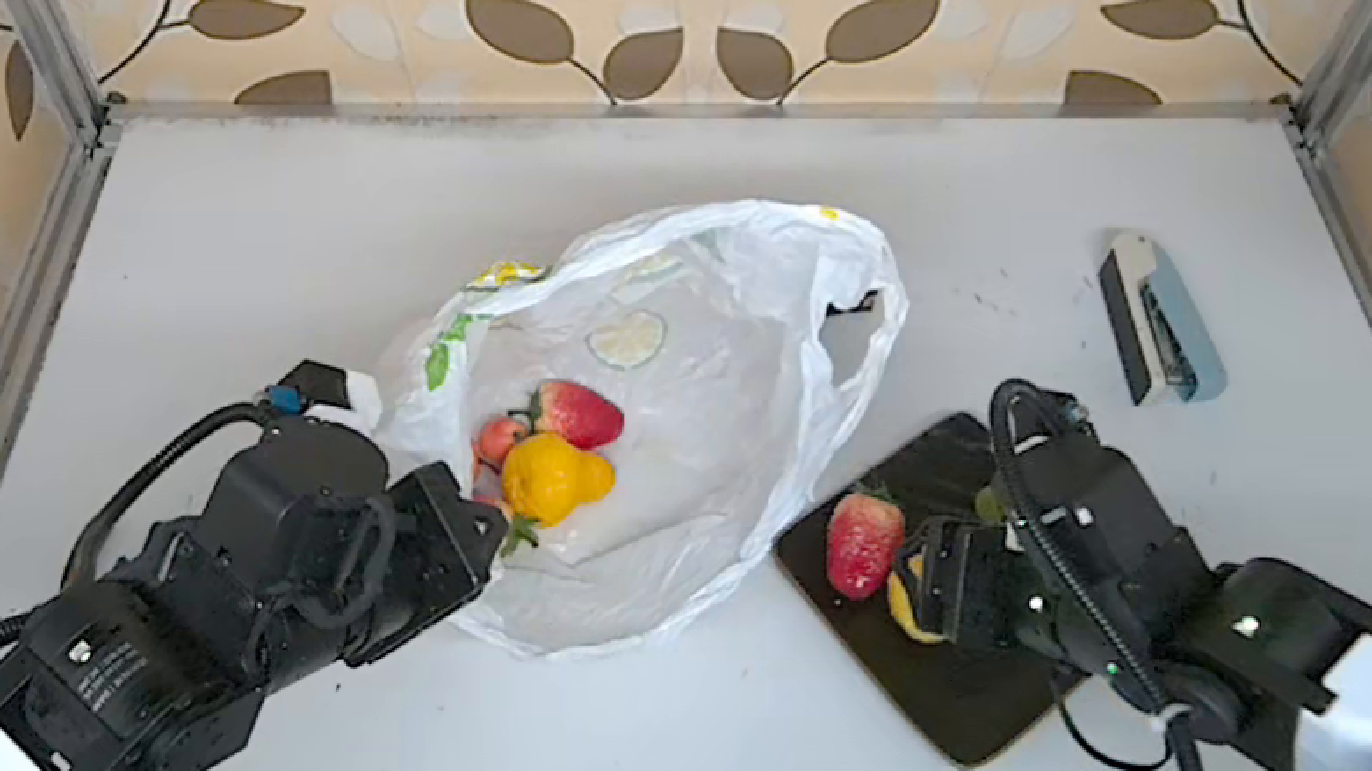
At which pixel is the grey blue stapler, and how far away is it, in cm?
(1149, 313), 104.4 cm
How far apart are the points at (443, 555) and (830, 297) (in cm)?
27.4
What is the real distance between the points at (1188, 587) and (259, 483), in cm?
43.1
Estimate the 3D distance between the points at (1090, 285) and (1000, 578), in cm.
45.3
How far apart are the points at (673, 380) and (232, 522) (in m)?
0.543
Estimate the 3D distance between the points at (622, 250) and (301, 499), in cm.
29.5
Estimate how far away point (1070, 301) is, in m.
1.093
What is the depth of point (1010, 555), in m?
0.725
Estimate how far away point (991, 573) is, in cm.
72.2
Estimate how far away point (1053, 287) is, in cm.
110.1
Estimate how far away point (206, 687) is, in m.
0.489
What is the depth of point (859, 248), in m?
0.776
